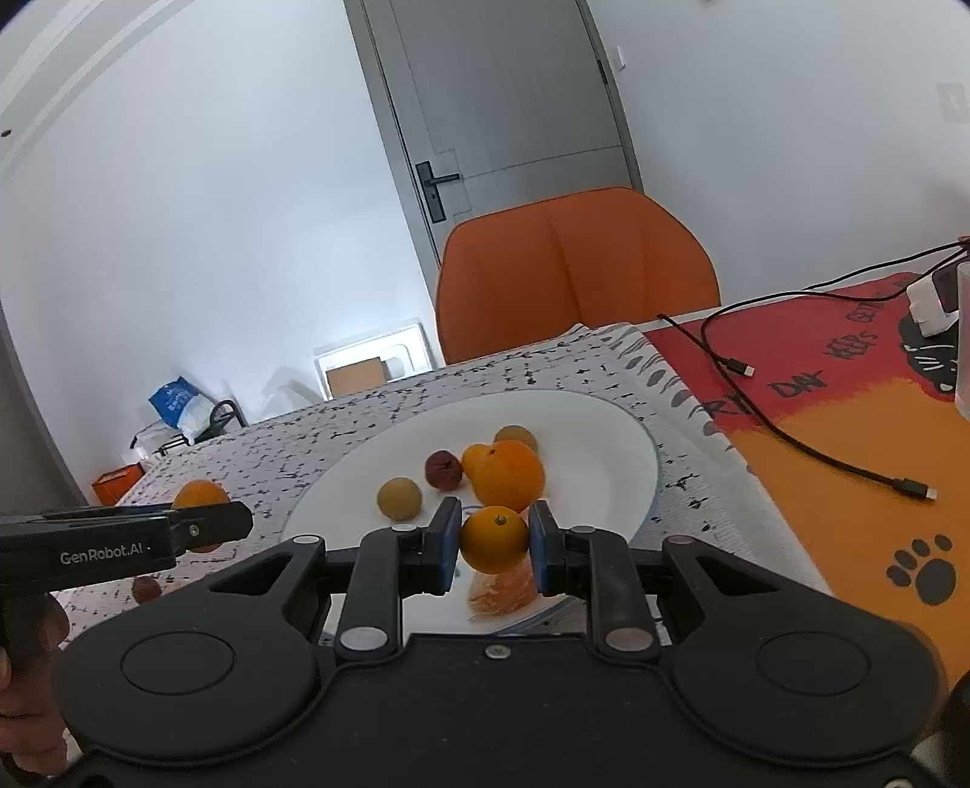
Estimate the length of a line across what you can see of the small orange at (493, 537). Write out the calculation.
Actual size ≈ 1.9 cm
Edges: (492, 575), (495, 505)
Size in pixels = √((495 - 492)² + (575 - 505)²) = 70 px
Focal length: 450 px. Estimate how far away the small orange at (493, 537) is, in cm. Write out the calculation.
Depth = focal length × actual size / size in pixels = 450 × 1.9 / 70 = 12.2 cm
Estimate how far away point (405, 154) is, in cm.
144.3
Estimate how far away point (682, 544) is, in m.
0.085
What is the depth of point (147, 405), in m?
1.784
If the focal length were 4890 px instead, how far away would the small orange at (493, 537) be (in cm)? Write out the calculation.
Depth = focal length × actual size / size in pixels = 4890 × 1.9 / 70 = 132.7 cm
